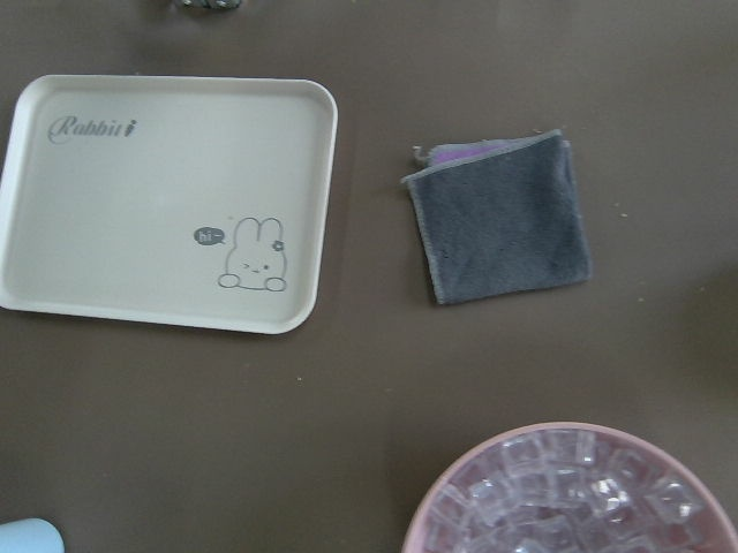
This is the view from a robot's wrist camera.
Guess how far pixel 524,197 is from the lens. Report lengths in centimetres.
42.8 centimetres.
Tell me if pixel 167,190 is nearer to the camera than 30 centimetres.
Nope.
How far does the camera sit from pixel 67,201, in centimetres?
48.9 centimetres.
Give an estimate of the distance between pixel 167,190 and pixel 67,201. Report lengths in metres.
0.098 metres.
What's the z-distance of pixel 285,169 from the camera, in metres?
0.465 metres.
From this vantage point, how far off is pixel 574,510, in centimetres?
34.4 centimetres.
